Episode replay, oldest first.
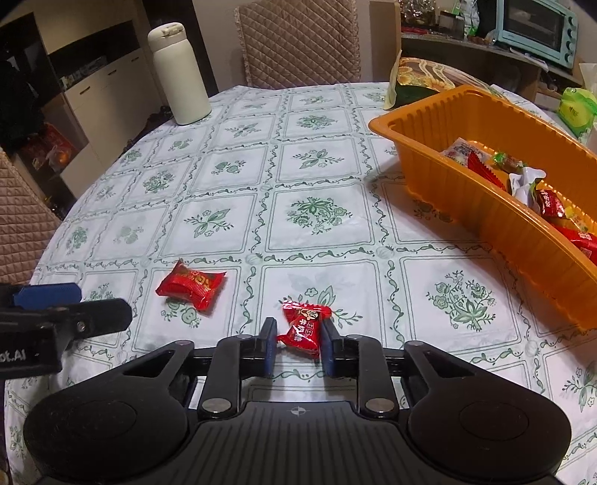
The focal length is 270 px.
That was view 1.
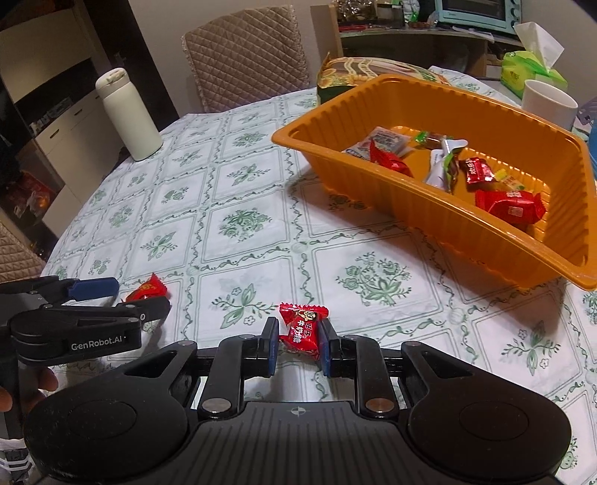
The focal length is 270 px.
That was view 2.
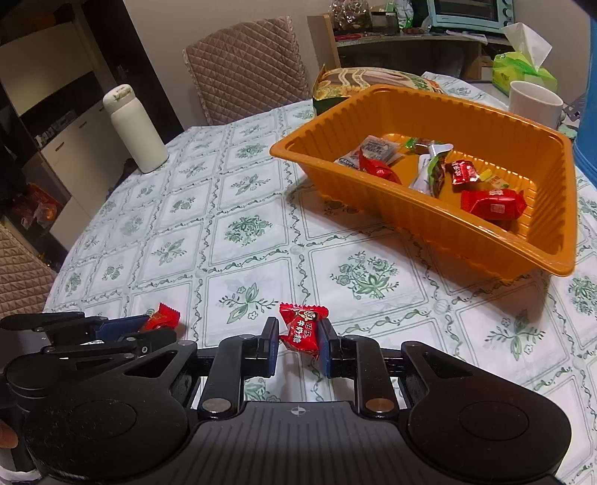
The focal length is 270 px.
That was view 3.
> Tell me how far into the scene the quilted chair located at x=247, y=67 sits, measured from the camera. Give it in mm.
In this image, the depth of the quilted chair located at x=247, y=67 is roughly 869 mm.
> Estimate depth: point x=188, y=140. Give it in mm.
Point x=188, y=140 has a depth from the camera of 530 mm.
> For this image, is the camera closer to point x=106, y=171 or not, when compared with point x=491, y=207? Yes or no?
No.
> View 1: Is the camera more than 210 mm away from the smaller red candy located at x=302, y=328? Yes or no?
No.
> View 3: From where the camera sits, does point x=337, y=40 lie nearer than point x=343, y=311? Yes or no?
No.
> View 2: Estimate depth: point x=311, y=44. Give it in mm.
The camera sees point x=311, y=44 at a depth of 982 mm.
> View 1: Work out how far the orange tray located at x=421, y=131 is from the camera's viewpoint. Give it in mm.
The range from the camera to the orange tray located at x=421, y=131 is 224 mm.
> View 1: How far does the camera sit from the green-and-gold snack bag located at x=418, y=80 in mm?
The green-and-gold snack bag located at x=418, y=80 appears at a camera distance of 297 mm.
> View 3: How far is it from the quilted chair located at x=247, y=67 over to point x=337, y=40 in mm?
The quilted chair located at x=247, y=67 and point x=337, y=40 are 364 mm apart.
